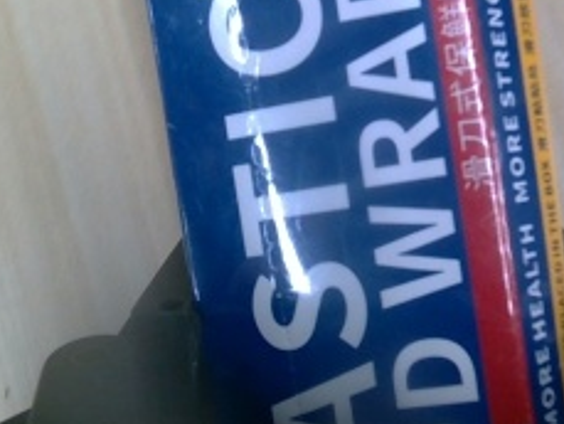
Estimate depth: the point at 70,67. ~0.122 meters
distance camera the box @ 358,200 ~0.066 meters
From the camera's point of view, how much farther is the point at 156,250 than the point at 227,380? ~0.053 meters
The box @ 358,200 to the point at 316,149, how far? ~0.008 meters
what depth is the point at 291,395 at ~0.068 meters
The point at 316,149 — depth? ~0.067 meters
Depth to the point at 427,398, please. ~0.064 meters
